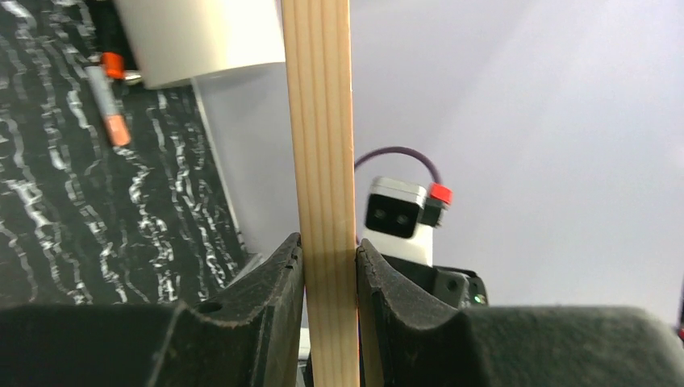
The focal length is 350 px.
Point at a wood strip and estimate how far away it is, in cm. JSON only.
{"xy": [314, 18], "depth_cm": 10.6}
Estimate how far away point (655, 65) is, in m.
0.586
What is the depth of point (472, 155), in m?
0.706
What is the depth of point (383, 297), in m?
0.079
